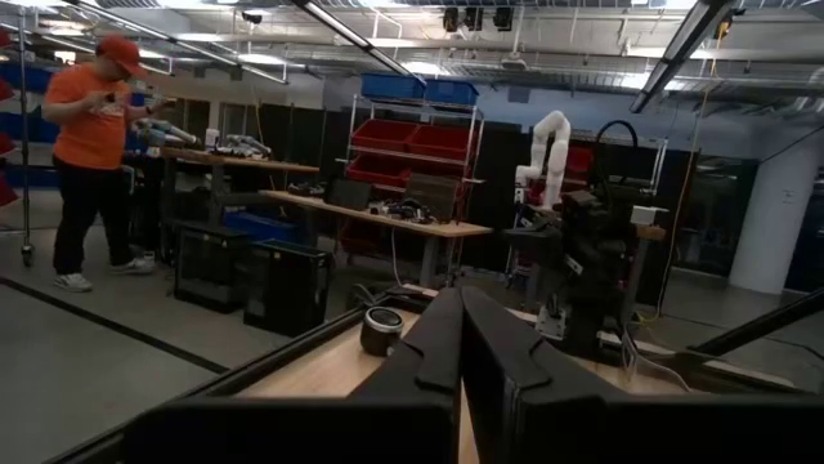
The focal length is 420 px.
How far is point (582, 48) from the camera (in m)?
4.054
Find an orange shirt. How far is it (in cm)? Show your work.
Position in the image: (90, 146)
Edge pixels: (80, 165), (91, 65)
Apparent span = √((91 - 80)² + (165 - 65)²) = 101 px
Physical span ≈ 60.2 cm
Distance from the camera = focal length · physical span / apparent span = 420 · 60.2 / 101 = 250.3 cm
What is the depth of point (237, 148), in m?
3.767
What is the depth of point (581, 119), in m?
4.525
